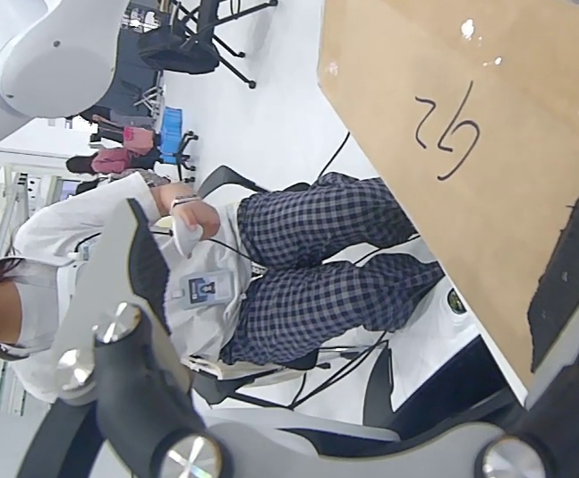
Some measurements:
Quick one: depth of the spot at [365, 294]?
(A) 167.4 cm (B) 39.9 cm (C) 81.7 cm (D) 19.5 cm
(C)

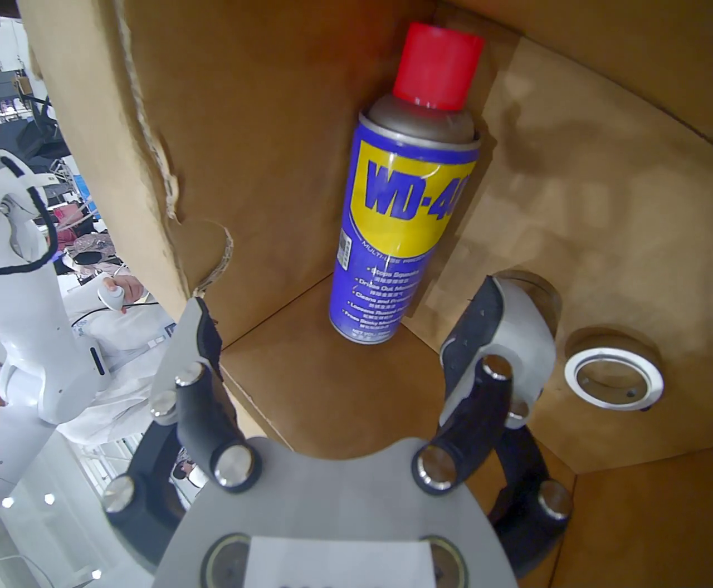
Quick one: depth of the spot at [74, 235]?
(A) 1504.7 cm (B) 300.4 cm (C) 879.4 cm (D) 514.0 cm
(B)

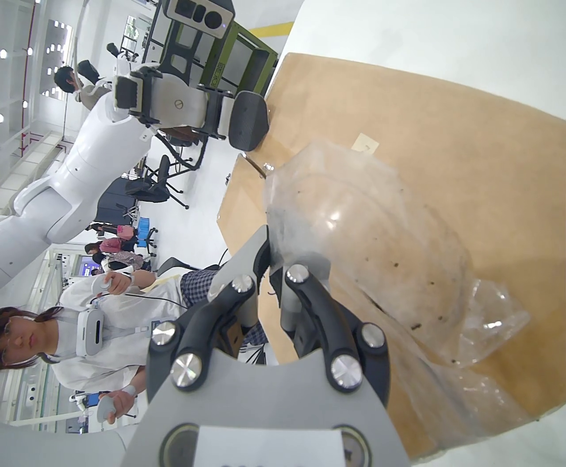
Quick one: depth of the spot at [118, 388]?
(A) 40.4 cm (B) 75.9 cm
(B)

